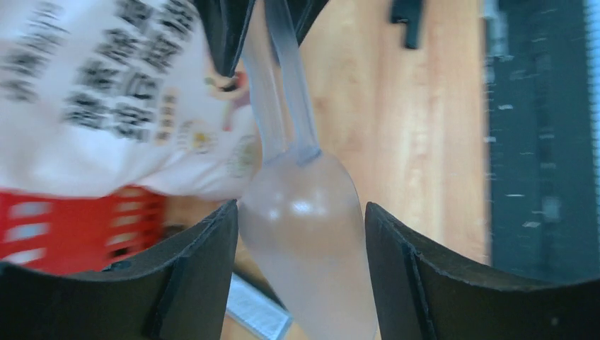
1. Which half of the photo would you search to find the part of the bag at column 124, row 113, right or left?
1: left
2: right
1
2. If the red basket at column 65, row 236 were knocked straight sideways toward the closer of the photo's left and right edges, which edge would it head for, left or right?
1: right
2: left
2
